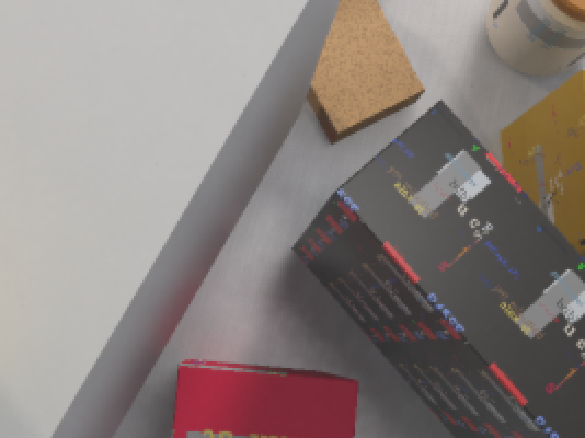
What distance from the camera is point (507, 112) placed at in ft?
2.605

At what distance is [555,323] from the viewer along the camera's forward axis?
49.0 cm

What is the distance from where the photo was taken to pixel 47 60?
361 mm

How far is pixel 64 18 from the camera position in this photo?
36.2cm

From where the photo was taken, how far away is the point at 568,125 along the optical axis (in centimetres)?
64.3

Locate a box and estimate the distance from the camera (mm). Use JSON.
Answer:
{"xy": [360, 68], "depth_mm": 751}

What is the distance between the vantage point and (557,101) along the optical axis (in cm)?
65.9
